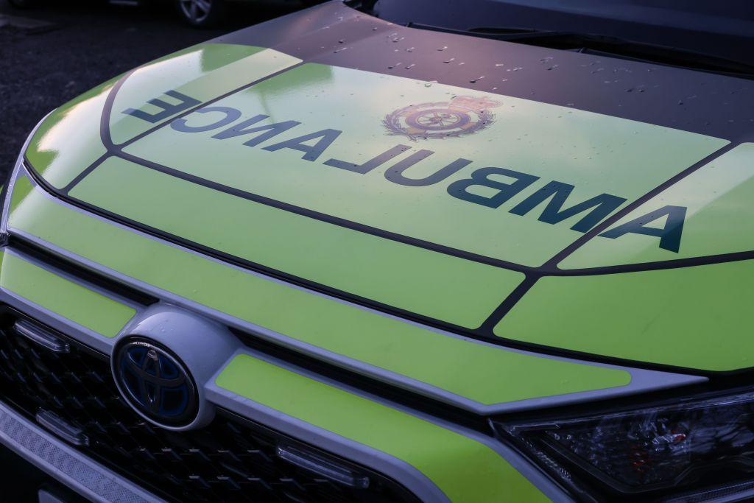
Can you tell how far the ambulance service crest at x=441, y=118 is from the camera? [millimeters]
2064 mm, roughly.
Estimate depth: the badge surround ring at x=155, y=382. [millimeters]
1713 mm from the camera.
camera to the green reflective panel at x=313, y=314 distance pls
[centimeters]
I'd estimate 166.7 cm.
